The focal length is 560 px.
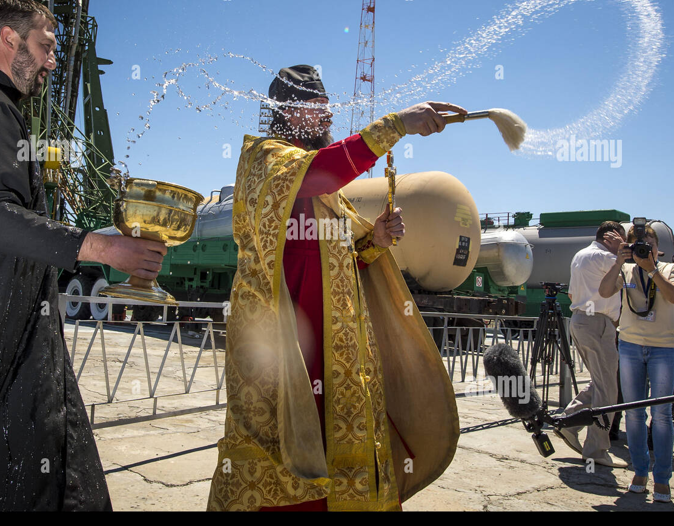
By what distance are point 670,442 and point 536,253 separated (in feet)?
46.7

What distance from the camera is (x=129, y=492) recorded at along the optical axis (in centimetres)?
320

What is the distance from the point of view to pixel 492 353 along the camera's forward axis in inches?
69.3

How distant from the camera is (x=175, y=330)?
6556 mm

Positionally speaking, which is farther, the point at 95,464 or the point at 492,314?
the point at 492,314

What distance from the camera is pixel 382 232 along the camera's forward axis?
7.89 ft

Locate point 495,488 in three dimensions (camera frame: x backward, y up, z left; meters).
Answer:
(-3.66, -1.46, -1.02)

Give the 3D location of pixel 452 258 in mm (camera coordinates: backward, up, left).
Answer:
(-10522, 81, -2146)

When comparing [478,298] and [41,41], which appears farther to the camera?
[478,298]

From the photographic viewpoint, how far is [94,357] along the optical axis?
8.91 metres

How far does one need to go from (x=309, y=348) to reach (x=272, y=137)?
2.83 ft

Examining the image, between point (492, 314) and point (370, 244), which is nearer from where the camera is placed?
point (370, 244)

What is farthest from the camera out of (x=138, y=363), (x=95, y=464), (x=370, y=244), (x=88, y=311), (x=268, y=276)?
(x=88, y=311)

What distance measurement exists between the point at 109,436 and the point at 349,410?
3097 mm

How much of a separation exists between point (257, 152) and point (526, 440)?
4.07 meters

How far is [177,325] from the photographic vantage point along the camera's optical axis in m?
5.65

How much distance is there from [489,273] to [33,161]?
13.1 m

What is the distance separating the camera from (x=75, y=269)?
1340mm

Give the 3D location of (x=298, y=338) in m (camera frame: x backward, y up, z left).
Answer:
(-2.01, -0.27, 0.14)

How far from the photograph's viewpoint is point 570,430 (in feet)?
13.9

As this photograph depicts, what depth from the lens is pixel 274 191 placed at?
78.5 inches

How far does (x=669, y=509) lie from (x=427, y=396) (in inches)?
86.7

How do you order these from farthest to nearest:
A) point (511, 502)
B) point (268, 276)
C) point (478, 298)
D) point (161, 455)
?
point (478, 298)
point (161, 455)
point (511, 502)
point (268, 276)
